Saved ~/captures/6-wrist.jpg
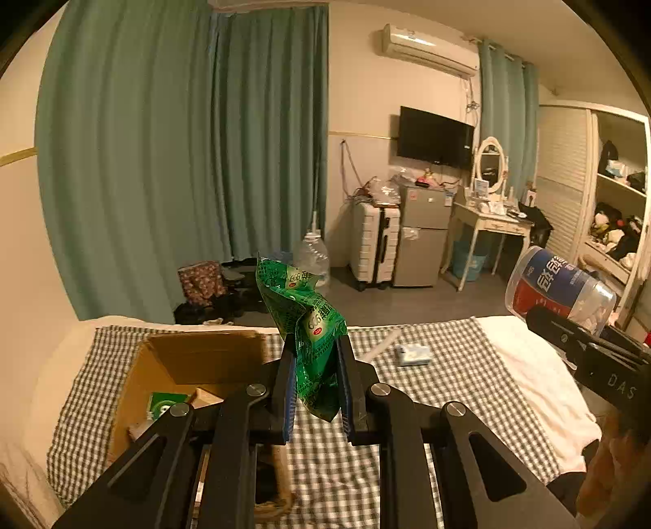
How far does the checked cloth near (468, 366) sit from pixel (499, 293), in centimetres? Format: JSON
{"value_cm": 187.5}
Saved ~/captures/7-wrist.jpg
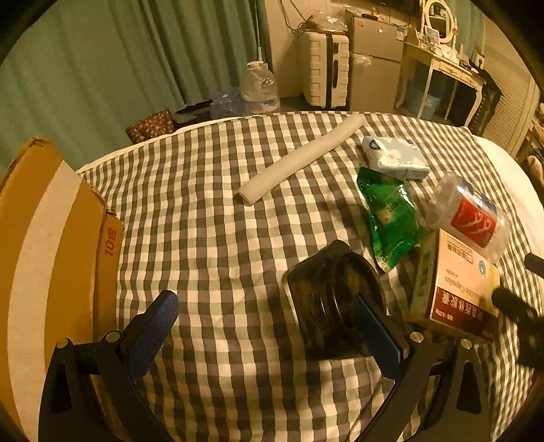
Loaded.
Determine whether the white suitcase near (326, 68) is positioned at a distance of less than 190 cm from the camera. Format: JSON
{"value": true}
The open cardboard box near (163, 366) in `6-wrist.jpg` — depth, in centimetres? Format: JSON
{"value_cm": 38.0}
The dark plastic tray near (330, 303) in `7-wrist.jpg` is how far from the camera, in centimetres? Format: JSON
{"value_cm": 9.9}
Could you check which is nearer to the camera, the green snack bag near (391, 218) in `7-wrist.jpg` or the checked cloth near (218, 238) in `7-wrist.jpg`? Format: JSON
{"value": "green snack bag"}
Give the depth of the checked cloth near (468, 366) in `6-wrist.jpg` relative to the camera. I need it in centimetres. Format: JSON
{"value_cm": 46.6}
